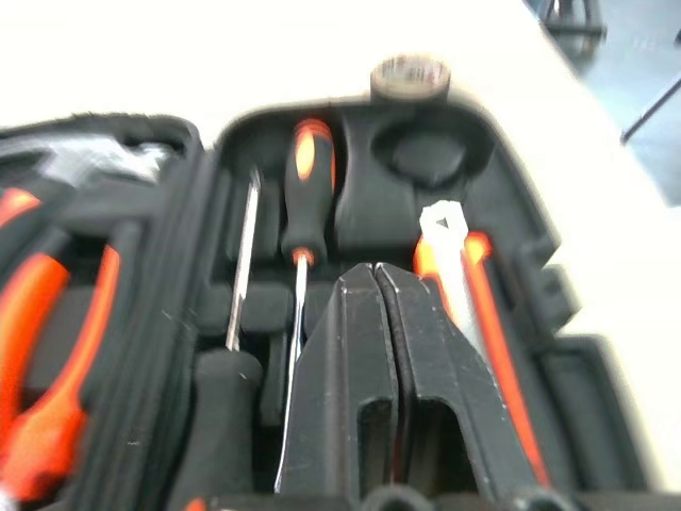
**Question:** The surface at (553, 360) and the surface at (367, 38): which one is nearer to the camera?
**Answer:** Of the surface at (367, 38) and the surface at (553, 360), the one nearer the lens is the surface at (553, 360).

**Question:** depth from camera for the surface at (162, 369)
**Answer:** Relative to the camera, the surface at (162, 369) sits at a depth of 0.134 m.

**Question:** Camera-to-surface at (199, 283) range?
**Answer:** From the viewpoint of this photo, the surface at (199, 283) is 0.160 m away.

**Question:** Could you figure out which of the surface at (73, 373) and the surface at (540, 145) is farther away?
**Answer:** Of the surface at (73, 373) and the surface at (540, 145), the more distant from the viewpoint is the surface at (540, 145).

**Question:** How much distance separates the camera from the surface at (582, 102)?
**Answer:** The z-distance from the camera to the surface at (582, 102) is 0.256 m.

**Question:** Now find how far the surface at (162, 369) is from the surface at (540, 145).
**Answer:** A string stretched from the surface at (540, 145) to the surface at (162, 369) would measure 0.220 m.

